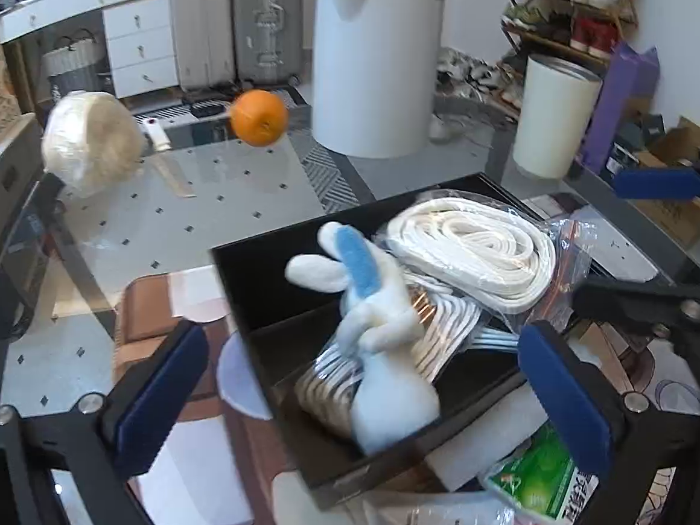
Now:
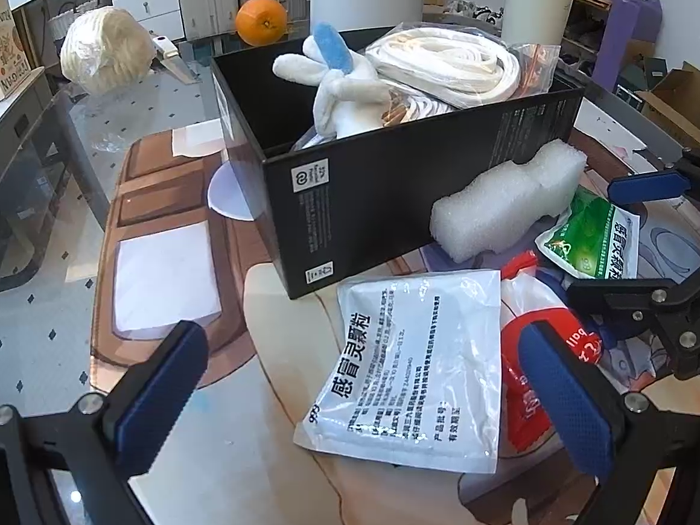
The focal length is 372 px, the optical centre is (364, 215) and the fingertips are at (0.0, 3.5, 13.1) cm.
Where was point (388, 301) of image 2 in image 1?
[413, 523]
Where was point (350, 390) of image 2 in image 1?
out of view
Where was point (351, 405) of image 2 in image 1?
out of view
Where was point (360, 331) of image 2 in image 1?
out of view
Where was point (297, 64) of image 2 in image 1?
[316, 271]
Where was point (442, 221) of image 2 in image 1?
[467, 447]
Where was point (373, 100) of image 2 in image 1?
[405, 341]
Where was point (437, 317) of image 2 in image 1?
out of view
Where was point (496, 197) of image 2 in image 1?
[522, 425]
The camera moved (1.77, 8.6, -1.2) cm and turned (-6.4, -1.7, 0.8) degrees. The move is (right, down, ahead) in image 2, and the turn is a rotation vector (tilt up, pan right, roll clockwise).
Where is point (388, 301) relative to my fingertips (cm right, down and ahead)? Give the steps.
Match in image 1: (413, 523)
Lens distortion: too large to triangulate
Depth: about 14.5 cm
Right of the camera = (x - centre x) * depth / focal length = (388 - 364) * 14.5 / 372 = 0.9 cm
Down from the camera = (y - centre y) * depth / focal length = (301 - 215) * 14.5 / 372 = 3.4 cm
From the fingertips = (right, down, depth) - fingertips = (0.9, 3.4, 14.5) - (0.0, 3.5, 13.1) = (0.9, -0.1, 1.4) cm
If I closed now, would that point be between the fingertips? maybe
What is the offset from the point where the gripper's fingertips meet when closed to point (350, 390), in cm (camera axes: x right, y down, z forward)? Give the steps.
Match in image 1: out of view, so can't triangulate
Depth: about 11.7 cm
Right of the camera: about -0.5 cm
Down from the camera: about 6.0 cm
From the fingertips = (right, down, depth) - fingertips = (-0.5, 6.0, 11.7) - (0.0, 3.5, 13.1) = (-0.5, 2.5, -1.4) cm
If I closed now, would that point be between the fingertips? no
